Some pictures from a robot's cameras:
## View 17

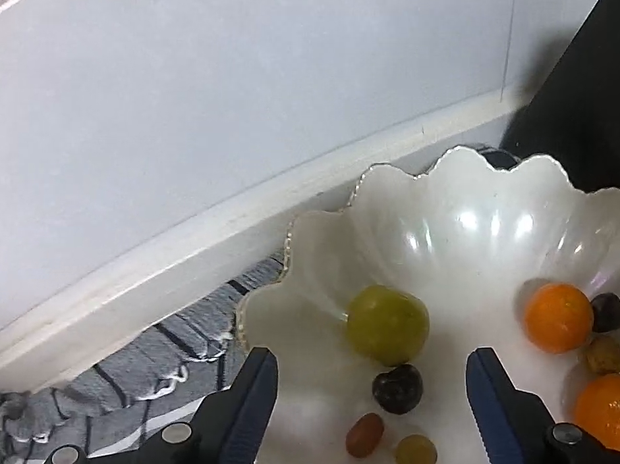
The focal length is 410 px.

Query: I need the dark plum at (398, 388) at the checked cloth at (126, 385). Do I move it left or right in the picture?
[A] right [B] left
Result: B
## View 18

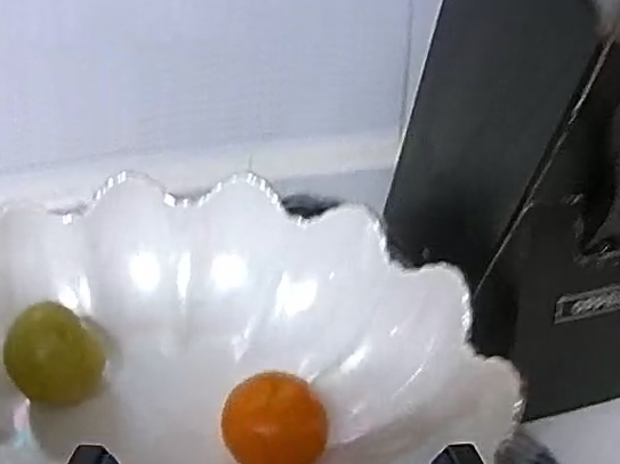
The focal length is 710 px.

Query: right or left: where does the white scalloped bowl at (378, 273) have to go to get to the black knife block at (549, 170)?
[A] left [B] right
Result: B
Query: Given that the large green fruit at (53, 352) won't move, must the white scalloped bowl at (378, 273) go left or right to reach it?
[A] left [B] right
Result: A
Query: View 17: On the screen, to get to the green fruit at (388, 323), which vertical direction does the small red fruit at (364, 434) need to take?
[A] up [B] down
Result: A
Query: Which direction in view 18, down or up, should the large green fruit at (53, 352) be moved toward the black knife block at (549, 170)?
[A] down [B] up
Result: B
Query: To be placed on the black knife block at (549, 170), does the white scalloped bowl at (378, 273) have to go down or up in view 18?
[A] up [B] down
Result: A
